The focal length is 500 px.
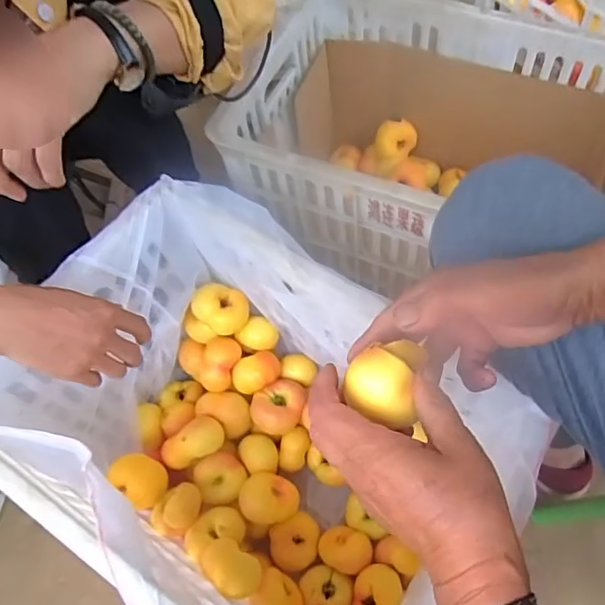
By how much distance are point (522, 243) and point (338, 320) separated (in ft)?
0.803

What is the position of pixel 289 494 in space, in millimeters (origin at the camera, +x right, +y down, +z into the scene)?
(-16, 254, 636)

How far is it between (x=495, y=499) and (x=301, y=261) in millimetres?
351

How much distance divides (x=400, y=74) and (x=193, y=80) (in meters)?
0.439

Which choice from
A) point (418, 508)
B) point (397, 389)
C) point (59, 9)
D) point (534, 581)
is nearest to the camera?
point (418, 508)

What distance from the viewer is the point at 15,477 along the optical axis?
46.1 centimetres

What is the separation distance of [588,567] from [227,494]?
49.3 cm

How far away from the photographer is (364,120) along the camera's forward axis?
91.5cm

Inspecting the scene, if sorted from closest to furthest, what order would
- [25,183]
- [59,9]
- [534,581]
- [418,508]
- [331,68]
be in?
[418,508]
[25,183]
[59,9]
[534,581]
[331,68]

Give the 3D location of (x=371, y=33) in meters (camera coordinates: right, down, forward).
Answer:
(0.129, -0.470, 0.958)

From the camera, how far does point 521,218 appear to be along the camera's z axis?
33.9 centimetres

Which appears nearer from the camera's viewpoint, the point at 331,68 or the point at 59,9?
the point at 59,9

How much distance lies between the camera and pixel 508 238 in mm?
342

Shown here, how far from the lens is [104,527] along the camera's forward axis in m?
0.436

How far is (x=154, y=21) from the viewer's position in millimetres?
453

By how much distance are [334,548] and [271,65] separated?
2.125 feet

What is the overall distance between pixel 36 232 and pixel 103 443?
285 millimetres

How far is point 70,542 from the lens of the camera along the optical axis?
428 millimetres

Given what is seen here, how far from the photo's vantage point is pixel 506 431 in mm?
448

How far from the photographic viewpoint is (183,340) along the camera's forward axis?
2.461ft

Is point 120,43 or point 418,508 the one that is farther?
point 120,43

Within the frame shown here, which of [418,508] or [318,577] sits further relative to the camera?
[318,577]

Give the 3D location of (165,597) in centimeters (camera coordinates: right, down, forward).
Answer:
(-11.0, 23.9, 38.9)
